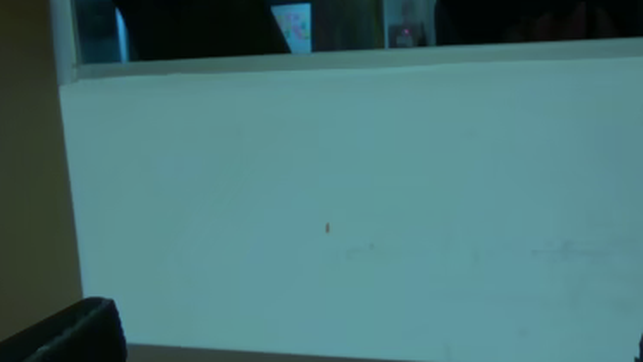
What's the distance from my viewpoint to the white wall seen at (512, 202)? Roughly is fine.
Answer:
24 inches
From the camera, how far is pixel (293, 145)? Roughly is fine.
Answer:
27 inches
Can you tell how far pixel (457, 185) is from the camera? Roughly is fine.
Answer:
25 inches
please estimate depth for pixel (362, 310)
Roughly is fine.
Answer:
28 inches
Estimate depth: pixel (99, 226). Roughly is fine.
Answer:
31 inches
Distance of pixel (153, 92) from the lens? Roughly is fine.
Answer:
28 inches
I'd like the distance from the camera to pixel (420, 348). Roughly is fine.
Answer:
27 inches
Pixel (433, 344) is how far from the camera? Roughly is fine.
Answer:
27 inches
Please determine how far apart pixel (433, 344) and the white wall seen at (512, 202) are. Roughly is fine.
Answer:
8 inches
